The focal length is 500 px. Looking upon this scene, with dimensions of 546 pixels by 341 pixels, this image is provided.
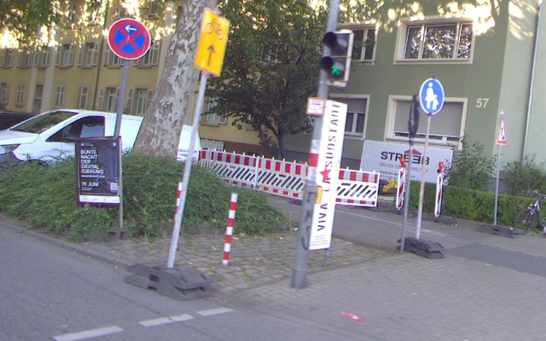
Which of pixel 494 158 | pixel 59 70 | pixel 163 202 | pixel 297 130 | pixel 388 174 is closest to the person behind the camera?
pixel 163 202

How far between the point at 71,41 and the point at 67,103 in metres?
4.33

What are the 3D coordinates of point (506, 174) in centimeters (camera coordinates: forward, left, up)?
(1332, -649, -10)

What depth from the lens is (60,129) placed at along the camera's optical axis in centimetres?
1097

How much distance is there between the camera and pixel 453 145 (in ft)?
56.0

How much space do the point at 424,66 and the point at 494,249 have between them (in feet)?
30.5

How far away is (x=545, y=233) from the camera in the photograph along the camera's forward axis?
12.3m

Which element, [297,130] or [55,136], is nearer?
[55,136]

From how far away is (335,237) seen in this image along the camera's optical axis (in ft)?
31.4

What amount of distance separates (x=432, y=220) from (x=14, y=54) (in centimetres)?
4160

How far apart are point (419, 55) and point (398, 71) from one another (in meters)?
0.96

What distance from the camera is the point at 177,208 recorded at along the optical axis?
22.7 feet

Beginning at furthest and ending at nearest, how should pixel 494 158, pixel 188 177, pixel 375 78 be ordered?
pixel 375 78, pixel 494 158, pixel 188 177

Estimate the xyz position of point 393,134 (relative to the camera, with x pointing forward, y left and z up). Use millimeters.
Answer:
(18783, -4634, 1321)

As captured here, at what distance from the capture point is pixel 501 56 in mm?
15674

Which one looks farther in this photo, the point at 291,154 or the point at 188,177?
the point at 291,154

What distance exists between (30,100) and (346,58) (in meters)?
40.8

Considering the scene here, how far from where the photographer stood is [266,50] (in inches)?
845

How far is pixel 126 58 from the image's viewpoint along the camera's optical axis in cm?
772

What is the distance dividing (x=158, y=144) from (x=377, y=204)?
7.21 m

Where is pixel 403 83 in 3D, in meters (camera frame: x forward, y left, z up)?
(18.19, -4.86, 3.12)

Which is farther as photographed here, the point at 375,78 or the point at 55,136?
the point at 375,78

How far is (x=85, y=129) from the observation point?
12397 millimetres
